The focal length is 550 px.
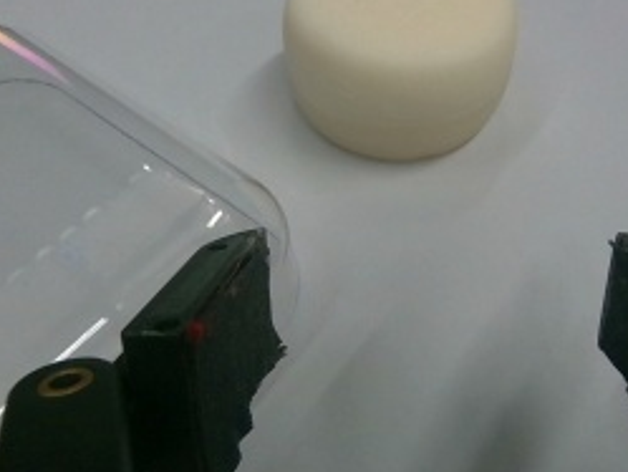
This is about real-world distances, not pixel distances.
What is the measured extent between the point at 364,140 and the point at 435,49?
0.101 ft

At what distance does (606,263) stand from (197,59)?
14.7 centimetres

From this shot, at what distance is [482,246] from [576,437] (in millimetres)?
53

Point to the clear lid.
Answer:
[16, 253]

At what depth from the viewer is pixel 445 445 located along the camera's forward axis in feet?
0.379

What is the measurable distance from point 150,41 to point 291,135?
0.070 metres

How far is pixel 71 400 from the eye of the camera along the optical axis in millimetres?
66

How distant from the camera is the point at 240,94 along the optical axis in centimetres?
18.3

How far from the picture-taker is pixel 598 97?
171 millimetres

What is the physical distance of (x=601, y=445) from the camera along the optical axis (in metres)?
0.112

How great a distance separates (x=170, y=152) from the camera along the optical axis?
171mm

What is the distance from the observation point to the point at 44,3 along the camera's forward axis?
0.720 feet

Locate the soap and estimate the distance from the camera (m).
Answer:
(399, 46), 0.133 m

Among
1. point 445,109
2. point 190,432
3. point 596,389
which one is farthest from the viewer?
point 445,109

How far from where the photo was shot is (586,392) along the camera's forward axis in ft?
0.388

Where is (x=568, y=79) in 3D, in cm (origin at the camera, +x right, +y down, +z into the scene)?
(8.6, -5.3, 17.7)

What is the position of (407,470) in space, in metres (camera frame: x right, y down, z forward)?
(0.020, 0.050, 0.113)

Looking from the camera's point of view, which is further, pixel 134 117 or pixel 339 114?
pixel 134 117

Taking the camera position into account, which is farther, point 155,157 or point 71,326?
point 155,157
